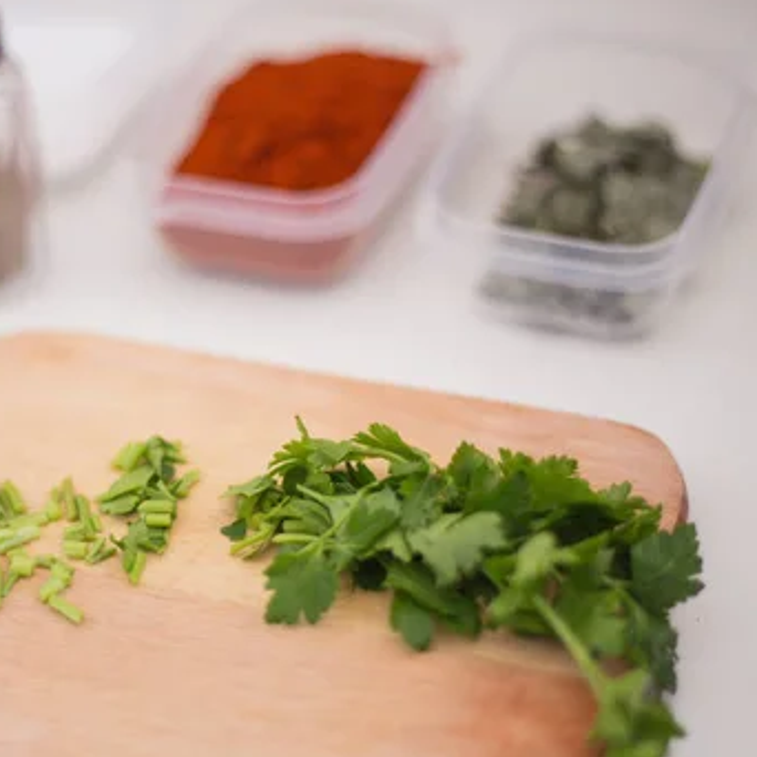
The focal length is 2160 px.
Question: Let's figure out how wide the container with red powder near x=295, y=136 is. (in m)
Answer: 0.075

Question: Teleop here, how wide is the clear plastic container near x=561, y=105 so I can set the jaws? (in m)
Answer: 0.086

Question: Estimate the camera's range to the clear plastic container near x=561, y=105. (in m)
Answer: 0.712

